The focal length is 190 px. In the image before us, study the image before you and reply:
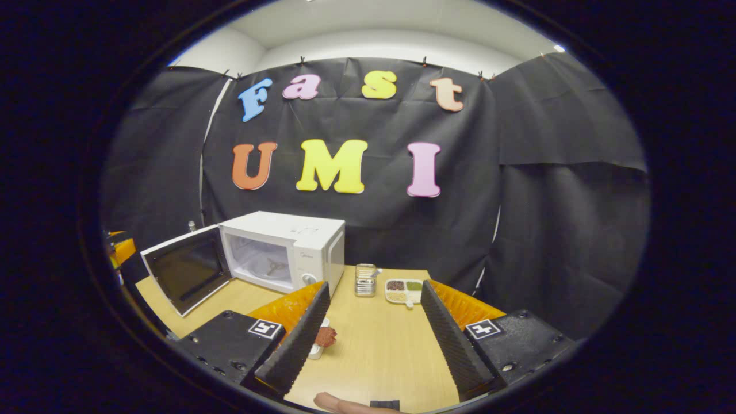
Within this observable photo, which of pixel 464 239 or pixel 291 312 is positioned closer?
pixel 291 312

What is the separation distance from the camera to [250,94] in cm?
74.2

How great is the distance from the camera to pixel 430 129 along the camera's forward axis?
810 mm

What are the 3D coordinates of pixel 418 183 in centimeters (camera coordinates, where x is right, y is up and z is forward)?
(22.6, 14.6, 83.9)

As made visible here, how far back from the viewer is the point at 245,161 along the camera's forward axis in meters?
0.820

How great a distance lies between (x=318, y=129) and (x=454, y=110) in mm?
731

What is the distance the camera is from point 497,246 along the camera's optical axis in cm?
77.2

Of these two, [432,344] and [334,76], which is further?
[334,76]

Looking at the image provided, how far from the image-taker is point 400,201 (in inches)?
33.81

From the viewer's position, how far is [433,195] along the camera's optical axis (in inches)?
33.00

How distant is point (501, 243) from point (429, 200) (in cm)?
46.0

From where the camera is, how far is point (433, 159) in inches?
32.21

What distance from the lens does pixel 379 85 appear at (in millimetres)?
796

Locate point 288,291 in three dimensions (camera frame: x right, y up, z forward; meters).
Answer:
(-0.274, -0.307, 0.529)

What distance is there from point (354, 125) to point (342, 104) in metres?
0.162

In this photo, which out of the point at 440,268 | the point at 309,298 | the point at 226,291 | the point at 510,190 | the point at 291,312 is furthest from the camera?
the point at 440,268

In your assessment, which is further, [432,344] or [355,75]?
[355,75]

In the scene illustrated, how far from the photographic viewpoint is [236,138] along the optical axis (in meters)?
0.781

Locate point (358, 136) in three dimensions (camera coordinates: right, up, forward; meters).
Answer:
(-0.057, 0.419, 0.848)

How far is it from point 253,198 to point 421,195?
2.862 ft

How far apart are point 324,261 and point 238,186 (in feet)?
2.523

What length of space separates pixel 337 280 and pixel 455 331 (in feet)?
2.046

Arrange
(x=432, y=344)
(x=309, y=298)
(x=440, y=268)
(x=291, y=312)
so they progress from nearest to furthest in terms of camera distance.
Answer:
(x=291, y=312)
(x=309, y=298)
(x=432, y=344)
(x=440, y=268)
